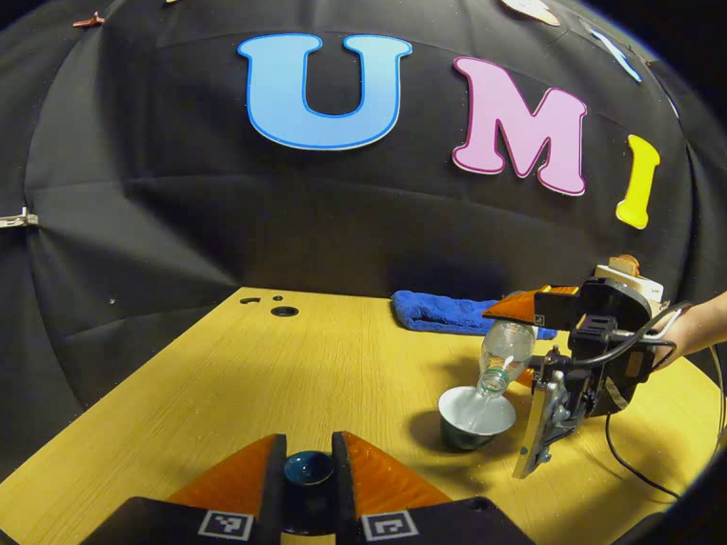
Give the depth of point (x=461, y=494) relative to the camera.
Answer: 18.3 centimetres
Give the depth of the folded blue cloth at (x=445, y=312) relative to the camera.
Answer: 60.2 centimetres
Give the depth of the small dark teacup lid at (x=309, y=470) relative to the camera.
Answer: 9.0 centimetres
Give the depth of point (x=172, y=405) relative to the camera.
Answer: 25.3 centimetres
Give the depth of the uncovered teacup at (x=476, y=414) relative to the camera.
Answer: 25.7 centimetres
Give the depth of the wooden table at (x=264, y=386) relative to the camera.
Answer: 32.9 centimetres
